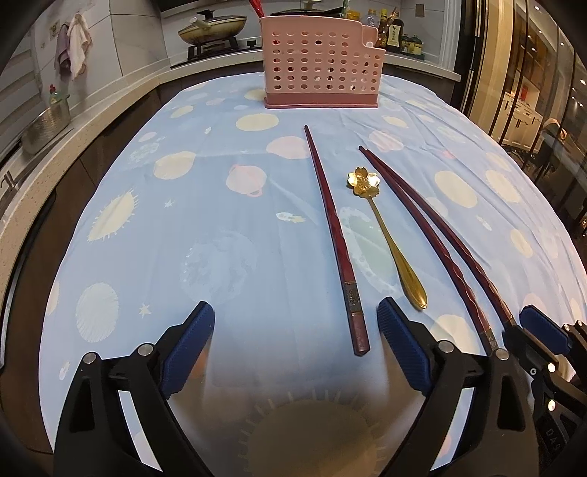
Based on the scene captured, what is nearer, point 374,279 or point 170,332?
point 170,332

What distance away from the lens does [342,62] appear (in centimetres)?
24.7

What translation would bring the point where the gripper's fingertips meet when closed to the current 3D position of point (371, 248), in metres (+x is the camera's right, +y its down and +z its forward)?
(0.050, -0.028, 0.009)

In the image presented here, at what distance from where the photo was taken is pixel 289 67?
0.818ft

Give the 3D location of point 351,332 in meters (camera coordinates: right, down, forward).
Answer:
(0.029, 0.048, 0.106)

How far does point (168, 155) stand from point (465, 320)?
12.26 inches

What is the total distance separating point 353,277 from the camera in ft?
0.407

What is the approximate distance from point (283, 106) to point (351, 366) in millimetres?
325

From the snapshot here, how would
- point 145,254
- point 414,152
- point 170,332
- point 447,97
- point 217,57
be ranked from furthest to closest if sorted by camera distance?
point 447,97, point 217,57, point 414,152, point 145,254, point 170,332

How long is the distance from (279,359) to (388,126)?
0.294 metres

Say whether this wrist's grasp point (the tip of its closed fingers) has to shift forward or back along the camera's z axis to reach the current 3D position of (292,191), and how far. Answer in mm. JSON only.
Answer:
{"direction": "forward", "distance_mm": 42}

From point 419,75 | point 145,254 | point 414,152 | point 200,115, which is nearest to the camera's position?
point 145,254

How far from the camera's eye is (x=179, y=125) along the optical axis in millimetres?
274

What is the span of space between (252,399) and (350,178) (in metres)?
0.164

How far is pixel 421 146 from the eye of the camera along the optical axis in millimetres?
228

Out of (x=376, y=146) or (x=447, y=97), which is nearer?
(x=376, y=146)

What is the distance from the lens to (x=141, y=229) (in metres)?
0.153

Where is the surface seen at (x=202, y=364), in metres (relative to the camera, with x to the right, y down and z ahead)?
(-0.047, 0.064, 0.096)

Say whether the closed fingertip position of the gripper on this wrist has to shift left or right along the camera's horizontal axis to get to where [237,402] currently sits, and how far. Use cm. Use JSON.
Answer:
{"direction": "left", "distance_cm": 2.7}

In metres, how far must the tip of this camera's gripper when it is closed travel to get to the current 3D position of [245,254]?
0.039

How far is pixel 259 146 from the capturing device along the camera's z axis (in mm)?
215

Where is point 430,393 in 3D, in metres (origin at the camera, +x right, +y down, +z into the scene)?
(0.041, 0.047, 0.046)

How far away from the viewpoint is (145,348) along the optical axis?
0.066 m

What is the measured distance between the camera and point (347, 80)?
267 mm

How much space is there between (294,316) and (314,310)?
1.1 centimetres

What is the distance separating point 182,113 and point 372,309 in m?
0.398
